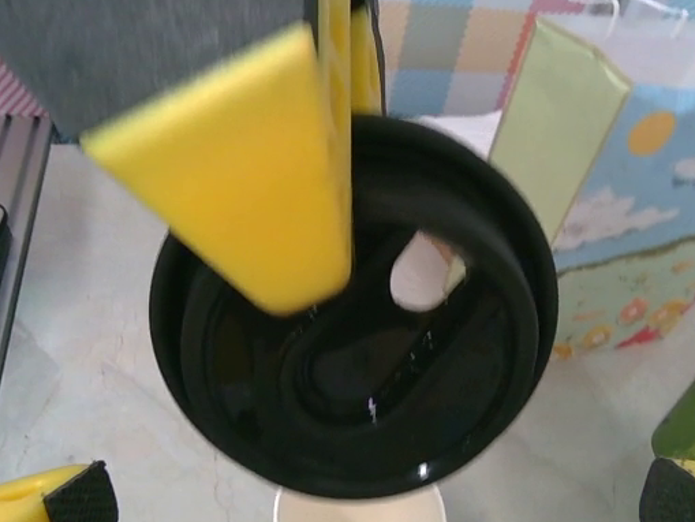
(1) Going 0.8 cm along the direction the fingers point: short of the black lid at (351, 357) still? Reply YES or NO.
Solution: YES
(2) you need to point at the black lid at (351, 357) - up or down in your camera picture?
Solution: up
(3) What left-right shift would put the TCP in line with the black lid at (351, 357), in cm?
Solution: 0.5 left
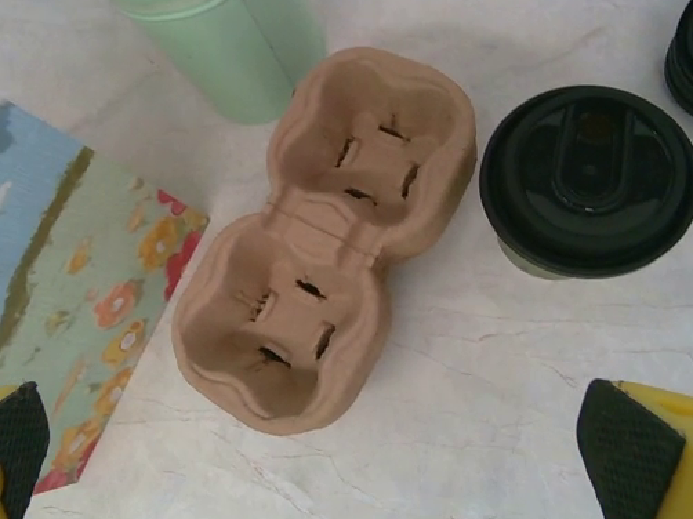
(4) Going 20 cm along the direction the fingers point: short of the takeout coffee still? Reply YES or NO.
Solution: NO
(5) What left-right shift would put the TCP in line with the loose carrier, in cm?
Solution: 1.2 right
